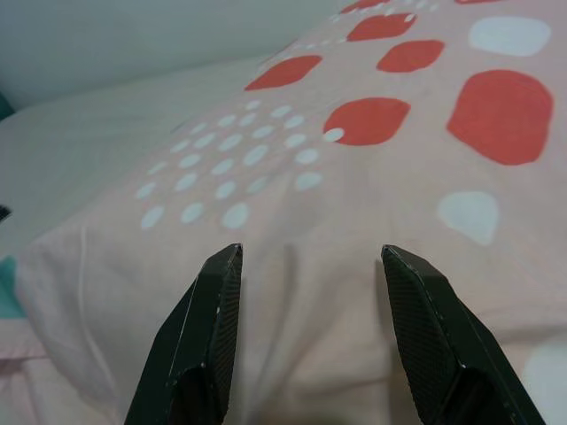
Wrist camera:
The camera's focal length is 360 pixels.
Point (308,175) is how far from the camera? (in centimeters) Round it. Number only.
15
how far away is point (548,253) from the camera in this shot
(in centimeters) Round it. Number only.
11
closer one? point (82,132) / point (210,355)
point (210,355)
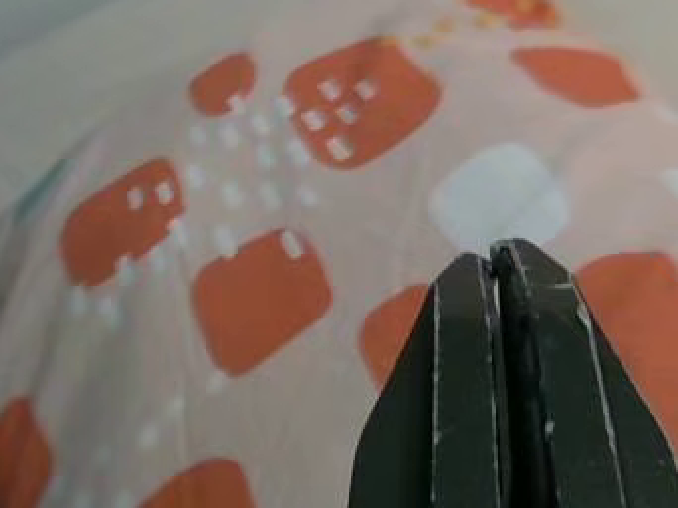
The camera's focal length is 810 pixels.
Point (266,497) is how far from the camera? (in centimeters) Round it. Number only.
24
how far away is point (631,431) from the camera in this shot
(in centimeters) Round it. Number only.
7
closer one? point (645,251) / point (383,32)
point (645,251)
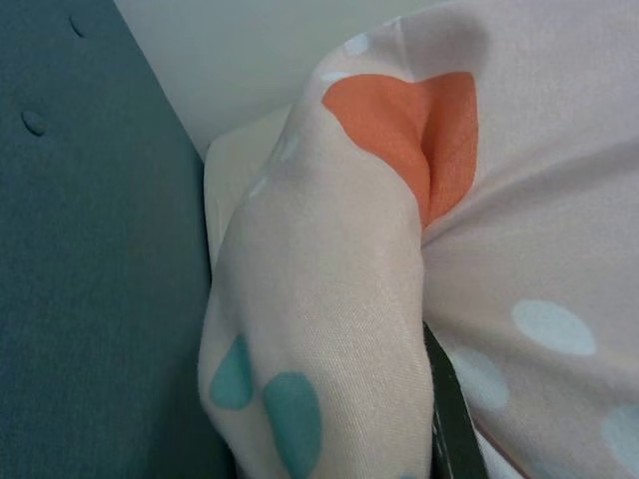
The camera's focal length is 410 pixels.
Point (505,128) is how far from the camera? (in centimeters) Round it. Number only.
11
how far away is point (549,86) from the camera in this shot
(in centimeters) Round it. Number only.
11
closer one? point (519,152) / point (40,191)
point (519,152)
